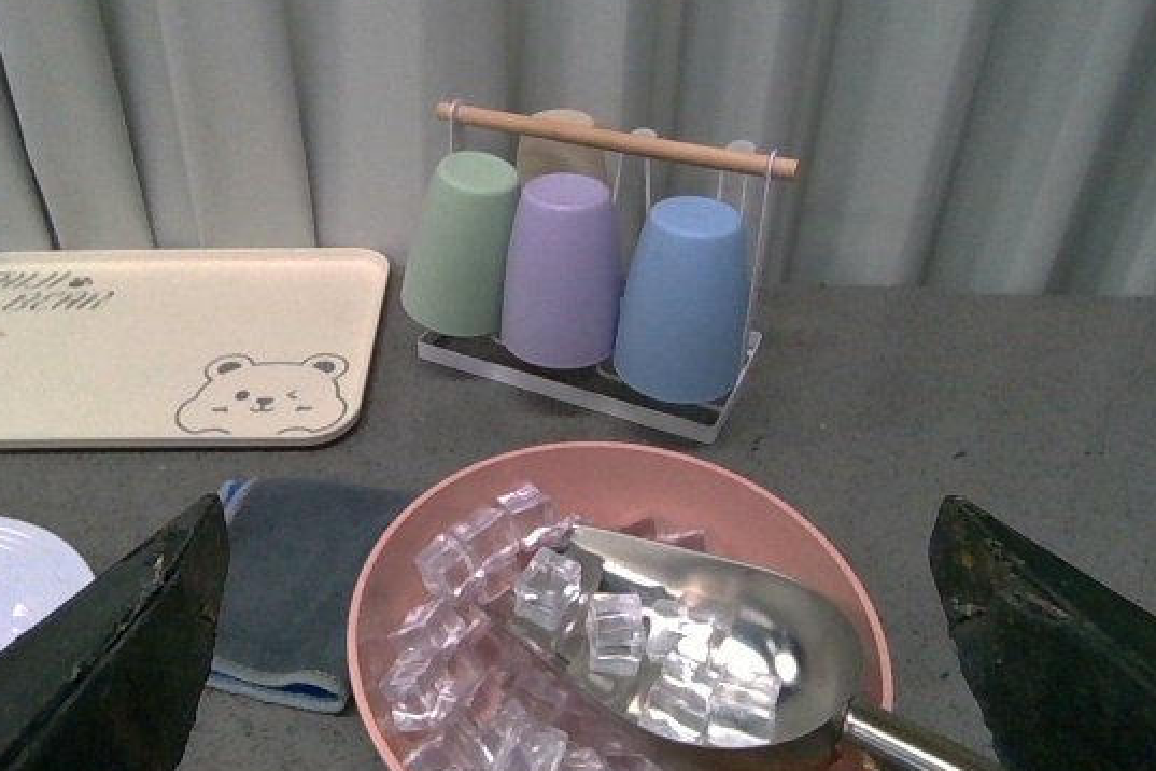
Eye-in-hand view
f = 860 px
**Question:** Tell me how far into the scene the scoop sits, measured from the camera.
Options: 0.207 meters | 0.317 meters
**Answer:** 0.317 meters

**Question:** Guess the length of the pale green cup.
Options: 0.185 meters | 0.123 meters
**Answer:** 0.123 meters

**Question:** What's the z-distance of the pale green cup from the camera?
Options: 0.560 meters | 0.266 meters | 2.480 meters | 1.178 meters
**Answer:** 0.560 meters

